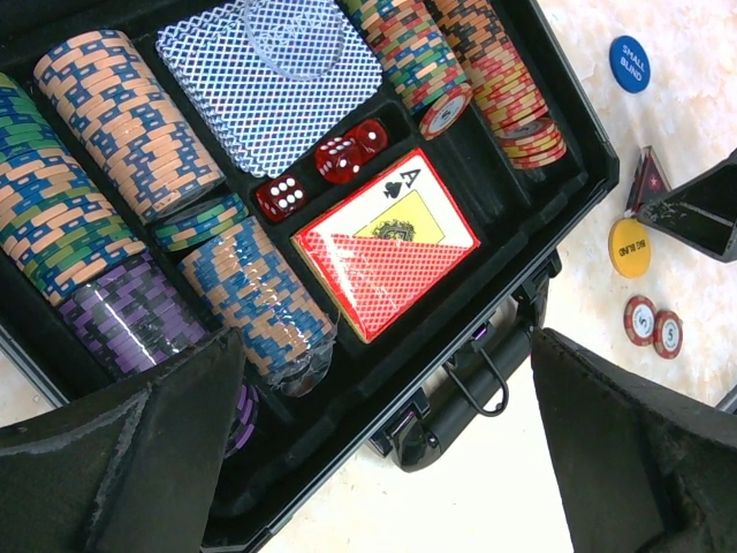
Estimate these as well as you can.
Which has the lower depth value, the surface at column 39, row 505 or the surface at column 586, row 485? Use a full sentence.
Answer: The surface at column 39, row 505 and the surface at column 586, row 485 differ in depth, and the closer of them is the surface at column 39, row 505.
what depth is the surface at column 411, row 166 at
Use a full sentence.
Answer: From the viewpoint of this photo, the surface at column 411, row 166 is 0.269 meters away.
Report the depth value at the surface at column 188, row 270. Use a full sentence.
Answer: In camera coordinates, the surface at column 188, row 270 has a depth of 0.207 meters.
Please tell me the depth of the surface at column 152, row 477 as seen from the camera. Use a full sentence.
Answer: The camera sees the surface at column 152, row 477 at a depth of 0.093 meters.
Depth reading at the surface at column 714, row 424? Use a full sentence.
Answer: Looking through the camera, the surface at column 714, row 424 is about 0.076 meters away.
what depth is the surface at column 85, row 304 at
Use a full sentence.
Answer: Looking through the camera, the surface at column 85, row 304 is about 0.183 meters away.
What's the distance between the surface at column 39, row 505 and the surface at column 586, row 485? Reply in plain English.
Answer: Straight-line distance, the surface at column 39, row 505 to the surface at column 586, row 485: 0.101 meters.
